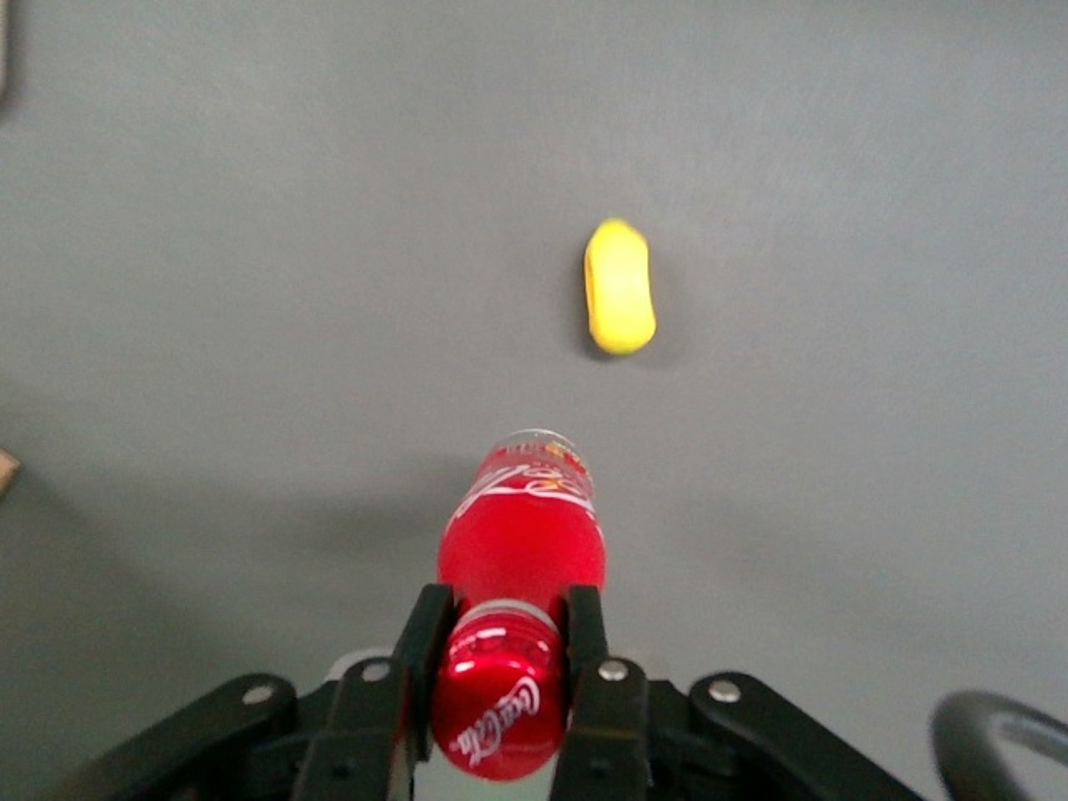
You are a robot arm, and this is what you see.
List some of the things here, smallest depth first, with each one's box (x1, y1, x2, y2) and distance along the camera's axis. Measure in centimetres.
- yellow oblong object: [584, 219, 656, 355]; 41.2 cm
- light brown object: [0, 451, 20, 497]; 46.6 cm

